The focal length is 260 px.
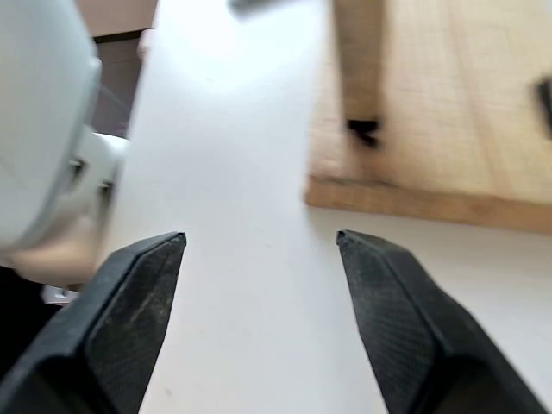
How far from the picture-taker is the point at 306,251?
5.01 inches

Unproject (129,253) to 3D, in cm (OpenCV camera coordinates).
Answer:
(-3.8, 0.8, 7.0)

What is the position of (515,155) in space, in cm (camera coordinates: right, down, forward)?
(10.5, -2.8, 11.2)

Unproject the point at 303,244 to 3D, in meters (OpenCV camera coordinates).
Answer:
(0.016, 0.011, 0.129)

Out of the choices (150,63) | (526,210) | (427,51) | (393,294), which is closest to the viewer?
(393,294)

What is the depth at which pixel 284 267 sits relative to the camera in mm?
124

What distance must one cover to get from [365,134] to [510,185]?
6.2 centimetres

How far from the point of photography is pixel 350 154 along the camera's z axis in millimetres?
121

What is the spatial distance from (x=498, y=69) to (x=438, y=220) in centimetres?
8.5

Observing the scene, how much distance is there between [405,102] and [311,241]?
0.273 feet

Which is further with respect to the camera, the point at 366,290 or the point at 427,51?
the point at 427,51

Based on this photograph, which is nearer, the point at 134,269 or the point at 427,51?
the point at 134,269

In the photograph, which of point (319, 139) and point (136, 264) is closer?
point (136, 264)

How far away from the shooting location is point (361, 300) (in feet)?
0.267

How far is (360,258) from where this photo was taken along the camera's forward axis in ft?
0.266

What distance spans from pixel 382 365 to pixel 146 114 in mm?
201

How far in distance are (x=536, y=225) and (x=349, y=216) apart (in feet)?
0.260

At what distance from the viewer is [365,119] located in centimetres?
12.3

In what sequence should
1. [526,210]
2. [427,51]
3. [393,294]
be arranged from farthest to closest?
1. [427,51]
2. [526,210]
3. [393,294]

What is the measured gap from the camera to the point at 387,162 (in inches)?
4.62

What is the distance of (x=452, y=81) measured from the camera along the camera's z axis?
0.132 meters

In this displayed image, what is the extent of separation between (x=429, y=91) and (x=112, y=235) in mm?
183

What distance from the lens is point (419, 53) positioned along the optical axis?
142 millimetres
